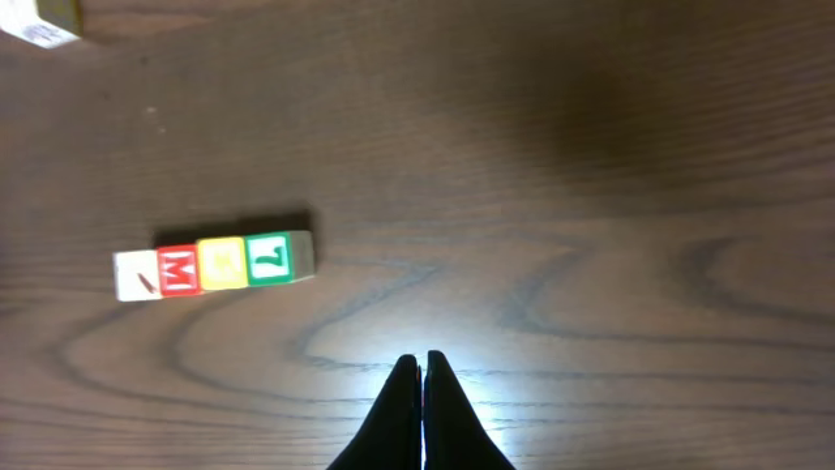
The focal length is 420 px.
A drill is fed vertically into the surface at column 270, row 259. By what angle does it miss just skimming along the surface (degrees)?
90 degrees
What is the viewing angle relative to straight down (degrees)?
10 degrees
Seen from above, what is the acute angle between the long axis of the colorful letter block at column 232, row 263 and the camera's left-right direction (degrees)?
8 degrees
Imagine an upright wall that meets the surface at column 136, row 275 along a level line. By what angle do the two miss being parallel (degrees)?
90 degrees
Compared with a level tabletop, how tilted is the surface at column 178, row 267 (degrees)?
0 degrees
